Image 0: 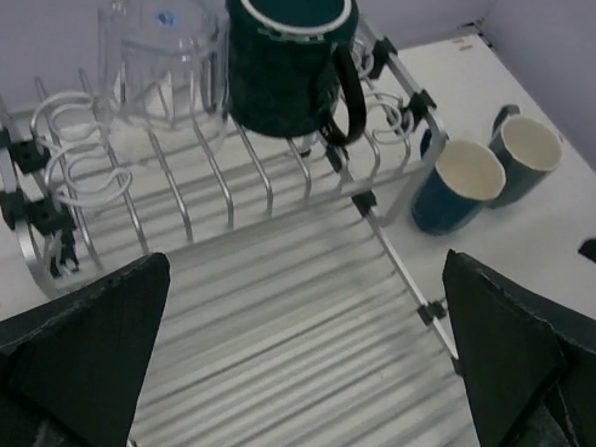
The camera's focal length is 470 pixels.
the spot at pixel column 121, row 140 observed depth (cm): 31
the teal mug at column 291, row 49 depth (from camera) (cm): 28
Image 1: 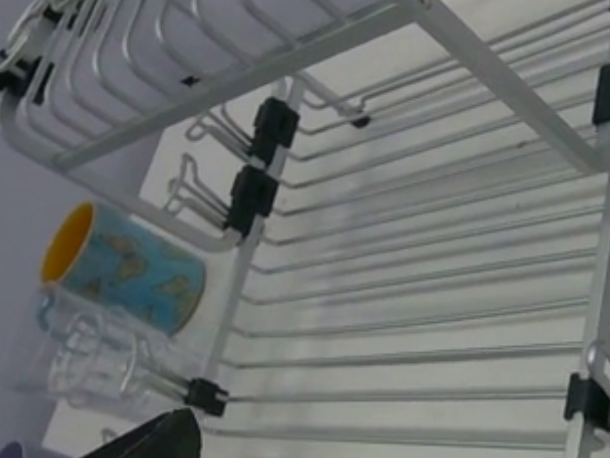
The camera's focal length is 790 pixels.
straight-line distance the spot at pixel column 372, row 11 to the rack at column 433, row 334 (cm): 25
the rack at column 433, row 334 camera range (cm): 48
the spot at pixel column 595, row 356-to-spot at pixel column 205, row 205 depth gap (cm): 26
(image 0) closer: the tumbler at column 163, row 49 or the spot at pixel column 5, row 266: tumbler at column 163, row 49
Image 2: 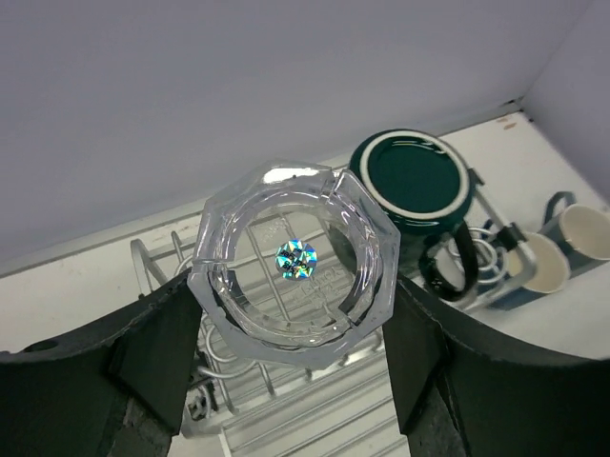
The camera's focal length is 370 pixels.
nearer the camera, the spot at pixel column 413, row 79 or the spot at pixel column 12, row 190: spot at pixel column 12, row 190
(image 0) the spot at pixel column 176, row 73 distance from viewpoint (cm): 26
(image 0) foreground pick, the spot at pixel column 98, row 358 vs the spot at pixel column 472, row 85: spot at pixel column 98, row 358
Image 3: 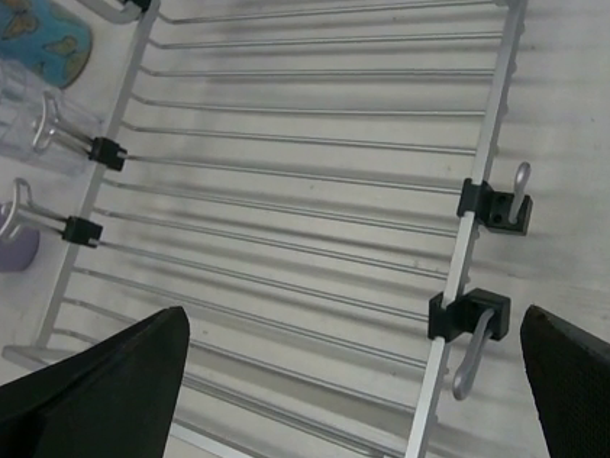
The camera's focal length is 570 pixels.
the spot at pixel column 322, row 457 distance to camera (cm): 35
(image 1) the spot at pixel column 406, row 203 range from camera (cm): 56
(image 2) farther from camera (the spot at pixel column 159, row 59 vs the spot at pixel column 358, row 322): spot at pixel column 159, row 59
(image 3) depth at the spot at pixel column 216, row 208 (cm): 46
